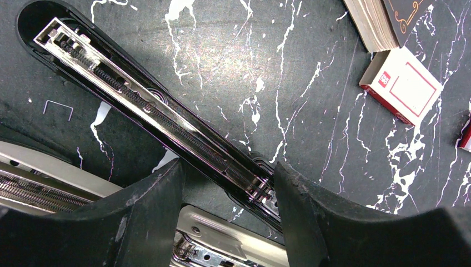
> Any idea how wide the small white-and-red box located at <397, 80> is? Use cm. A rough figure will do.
4
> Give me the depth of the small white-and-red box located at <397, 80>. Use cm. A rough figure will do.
18
